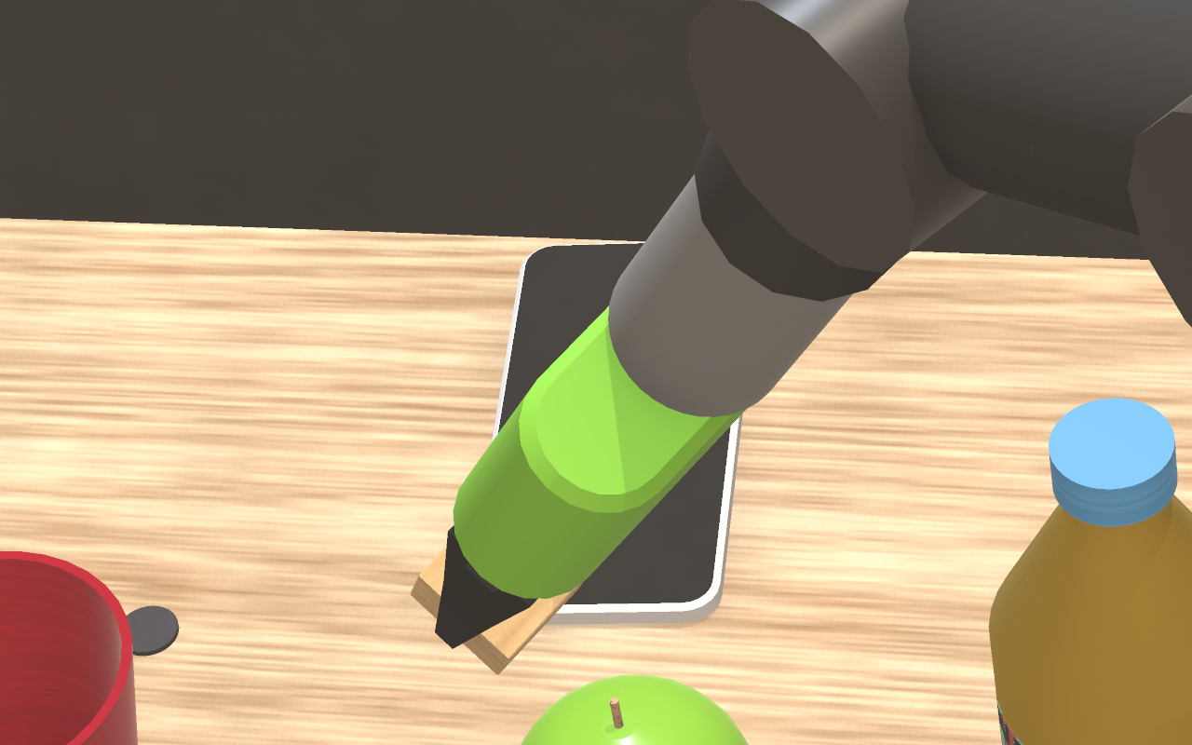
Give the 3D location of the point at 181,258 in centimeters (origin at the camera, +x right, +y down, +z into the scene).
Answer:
(-13.5, -3.7, 151.8)

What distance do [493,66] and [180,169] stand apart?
0.492 ft

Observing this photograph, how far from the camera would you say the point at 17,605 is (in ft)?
4.37

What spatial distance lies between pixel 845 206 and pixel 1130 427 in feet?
0.91

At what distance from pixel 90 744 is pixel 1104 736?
0.29m

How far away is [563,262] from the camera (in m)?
1.48

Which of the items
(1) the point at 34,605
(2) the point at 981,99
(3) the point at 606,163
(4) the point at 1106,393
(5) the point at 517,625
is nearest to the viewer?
(2) the point at 981,99

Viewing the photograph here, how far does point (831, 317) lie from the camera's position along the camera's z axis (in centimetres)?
94.6

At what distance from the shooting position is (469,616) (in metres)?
1.09

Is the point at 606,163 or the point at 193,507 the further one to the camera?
the point at 606,163

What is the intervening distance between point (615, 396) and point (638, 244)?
0.50 meters

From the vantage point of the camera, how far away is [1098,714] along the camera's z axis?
113.4cm

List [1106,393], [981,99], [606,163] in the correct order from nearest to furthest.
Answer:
[981,99] → [1106,393] → [606,163]

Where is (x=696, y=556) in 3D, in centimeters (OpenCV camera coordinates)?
(3.0, 5.4, 138.2)

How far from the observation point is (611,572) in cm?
138.2

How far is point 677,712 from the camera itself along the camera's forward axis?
1.27 meters

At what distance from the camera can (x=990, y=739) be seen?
1.33 m

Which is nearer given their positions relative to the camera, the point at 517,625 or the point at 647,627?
the point at 517,625

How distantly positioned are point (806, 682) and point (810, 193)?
508mm

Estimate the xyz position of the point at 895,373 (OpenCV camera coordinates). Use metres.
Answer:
(0.092, 0.000, 1.436)

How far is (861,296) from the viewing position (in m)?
1.46

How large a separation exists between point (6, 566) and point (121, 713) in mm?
65
